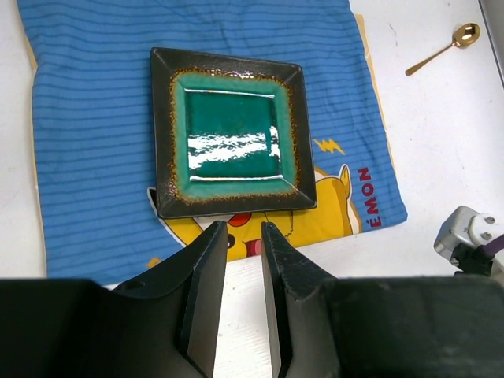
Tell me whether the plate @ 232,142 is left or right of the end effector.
Left.
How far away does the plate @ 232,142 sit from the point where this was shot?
0.398 m.
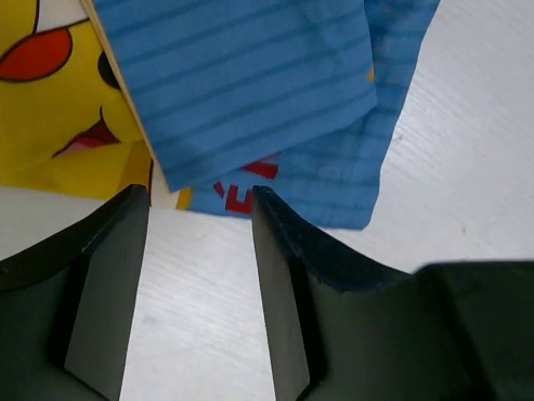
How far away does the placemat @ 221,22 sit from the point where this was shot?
0.158 m.
